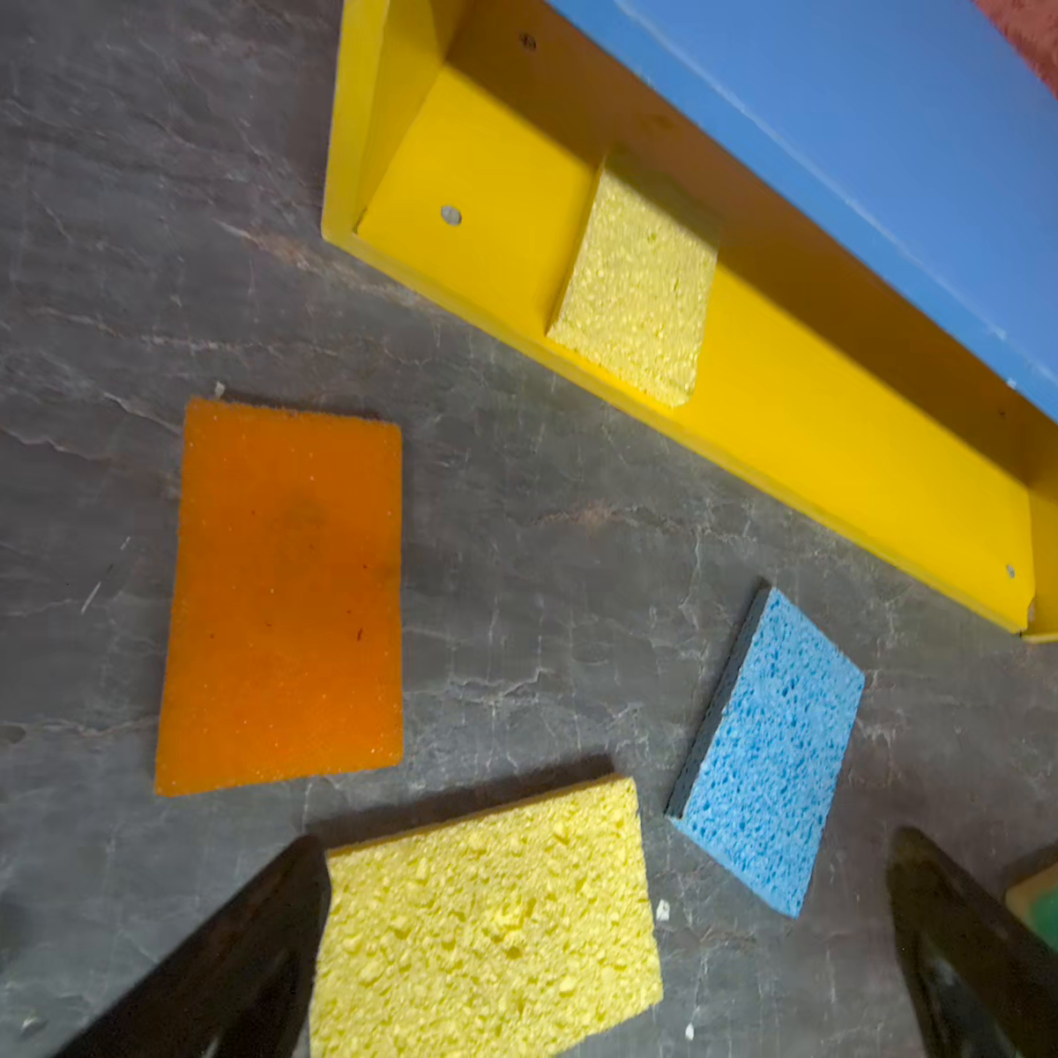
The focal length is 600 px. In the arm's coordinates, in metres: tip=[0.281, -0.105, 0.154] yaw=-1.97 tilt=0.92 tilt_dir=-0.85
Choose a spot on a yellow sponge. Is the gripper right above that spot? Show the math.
Yellow sponge: pixel (487, 949)
Where the gripper would land: (406, 795)
Error right in the picture ≈ 0.028 m
Error up in the picture ≈ -0.046 m
Picture right, in the arm's axes = (cos(yaw), sin(yaw)) = (cos(-1.97), sin(-1.97)) = (-0.389, -0.921)
Picture up, in the arm's axes = (-sin(yaw), cos(yaw)) = (0.921, -0.389)
Move = error right × picture right + error up × picture up = 0.028 × (-0.389, -0.921) + (-0.046) × (0.921, -0.389) = (-0.053, -0.008) m
Goal = tip + move = (0.281, -0.105) + (-0.053, -0.008) = (0.228, -0.113) m
Length of the move = √((-0.053)² + (-0.008)²) = 0.054 m
Lined up (within 0.02 m)? 0.054 ≥ 0.02, so no
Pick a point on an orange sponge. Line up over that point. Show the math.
Orange sponge: pixel (281, 699)
Where the gripper would land: (406, 795)
Error right in the picture ≈ -0.046 m
Error up in the picture ≈ 0.028 m
Picture right, in the arm's axes = (cos(yaw), sin(yaw)) = (cos(-1.97), sin(-1.97)) = (-0.389, -0.921)
Picture up, in the arm's axes = (-sin(yaw), cos(yaw)) = (0.921, -0.389)
Move = error right × picture right + error up × picture up = -0.046 × (-0.389, -0.921) + 0.028 × (0.921, -0.389) = (0.044, 0.031) m
Goal = tip + move = (0.281, -0.105) + (0.044, 0.031) = (0.325, -0.074) m
Length of the move = √(0.044² + 0.031²) = 0.054 m
Already lined up (within 0.02 m)? 0.054 ≥ 0.02, so no
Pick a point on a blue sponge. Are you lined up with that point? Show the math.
Blue sponge: pixel (757, 784)
Where the gripper would land: (406, 795)
Error right in the picture ≈ 0.155 m
Error up in the picture ≈ -0.001 m
Picture right, in the arm's axes = (cos(yaw), sin(yaw)) = (cos(-1.97), sin(-1.97)) = (-0.389, -0.921)
Picture up, in the arm's axes = (-sin(yaw), cos(yaw)) = (0.921, -0.389)
Move = error right × picture right + error up × picture up = 0.155 × (-0.389, -0.921) + (-0.001) × (0.921, -0.389) = (-0.061, -0.142) m
Goal = tip + move = (0.281, -0.105) + (-0.061, -0.142) = (0.220, -0.247) m
Length of the move = √((-0.061)² + (-0.142)²) = 0.155 m
Lined up (within 0.02 m)? 0.155 ≥ 0.02, so no
